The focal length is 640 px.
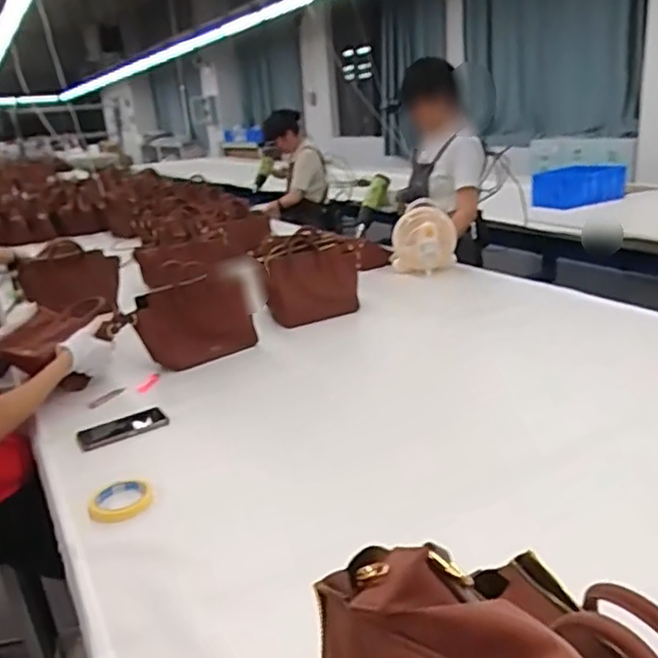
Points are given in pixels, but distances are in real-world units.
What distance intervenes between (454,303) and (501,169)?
1.002 meters

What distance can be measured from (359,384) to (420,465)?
250mm

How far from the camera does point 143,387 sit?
1503 millimetres

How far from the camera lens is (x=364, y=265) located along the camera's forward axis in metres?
2.488

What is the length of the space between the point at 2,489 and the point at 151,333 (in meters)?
0.470

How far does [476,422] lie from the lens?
1.558 meters

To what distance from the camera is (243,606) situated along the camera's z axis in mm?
818

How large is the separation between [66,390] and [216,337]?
37.2 centimetres

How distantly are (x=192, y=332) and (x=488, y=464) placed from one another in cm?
77.5

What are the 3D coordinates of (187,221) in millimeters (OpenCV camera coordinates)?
(-608, -461, 2767)

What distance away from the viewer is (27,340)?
5.142 feet

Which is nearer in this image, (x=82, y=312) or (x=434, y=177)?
(x=82, y=312)

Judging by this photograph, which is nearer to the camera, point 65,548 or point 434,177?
point 65,548

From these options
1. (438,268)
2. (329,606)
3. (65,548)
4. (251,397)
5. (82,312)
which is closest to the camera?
(329,606)

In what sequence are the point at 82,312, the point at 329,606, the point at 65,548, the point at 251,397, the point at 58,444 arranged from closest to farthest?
the point at 329,606, the point at 65,548, the point at 58,444, the point at 251,397, the point at 82,312

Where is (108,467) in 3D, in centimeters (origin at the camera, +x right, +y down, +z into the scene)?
(-42.5, 26.7, 123.8)

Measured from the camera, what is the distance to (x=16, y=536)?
1331 millimetres

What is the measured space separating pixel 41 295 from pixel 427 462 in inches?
51.61

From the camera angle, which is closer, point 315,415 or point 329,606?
point 329,606

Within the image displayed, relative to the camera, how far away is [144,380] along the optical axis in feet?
5.092

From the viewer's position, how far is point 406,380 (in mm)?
1705

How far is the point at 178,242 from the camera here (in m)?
2.381

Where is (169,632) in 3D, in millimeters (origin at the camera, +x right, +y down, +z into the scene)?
(-197, 375, 795)
